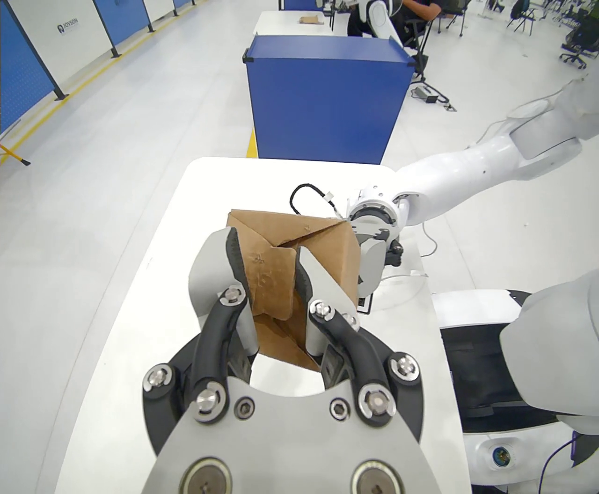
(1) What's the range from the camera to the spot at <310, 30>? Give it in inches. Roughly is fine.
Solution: 62 in.
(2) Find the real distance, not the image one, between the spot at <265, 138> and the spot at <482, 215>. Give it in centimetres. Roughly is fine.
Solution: 149 cm.
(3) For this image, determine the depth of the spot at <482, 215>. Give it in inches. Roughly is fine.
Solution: 57 in.
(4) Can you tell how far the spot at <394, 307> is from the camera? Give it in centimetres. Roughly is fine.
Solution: 42 cm.
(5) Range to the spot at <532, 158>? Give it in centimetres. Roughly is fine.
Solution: 30 cm.
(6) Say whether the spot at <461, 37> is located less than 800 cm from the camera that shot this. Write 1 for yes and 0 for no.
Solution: 1
